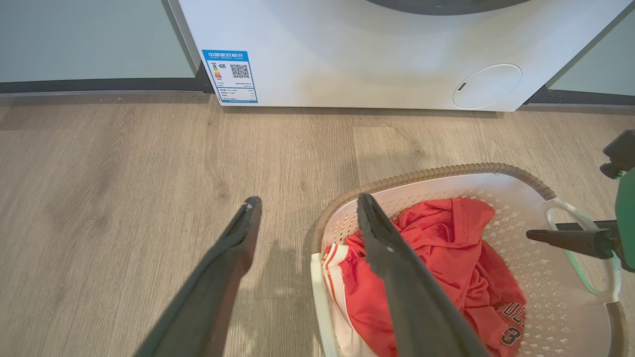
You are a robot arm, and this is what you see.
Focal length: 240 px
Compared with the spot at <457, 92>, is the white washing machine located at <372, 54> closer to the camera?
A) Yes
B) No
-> A) Yes
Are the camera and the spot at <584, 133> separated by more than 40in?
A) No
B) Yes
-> A) No
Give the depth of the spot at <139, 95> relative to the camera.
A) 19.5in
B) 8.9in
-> A) 19.5in
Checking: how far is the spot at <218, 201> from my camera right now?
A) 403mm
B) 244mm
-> A) 403mm
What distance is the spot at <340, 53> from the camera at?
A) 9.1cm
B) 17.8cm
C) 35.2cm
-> C) 35.2cm
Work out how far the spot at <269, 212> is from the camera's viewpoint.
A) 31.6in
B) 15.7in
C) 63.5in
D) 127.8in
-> B) 15.7in
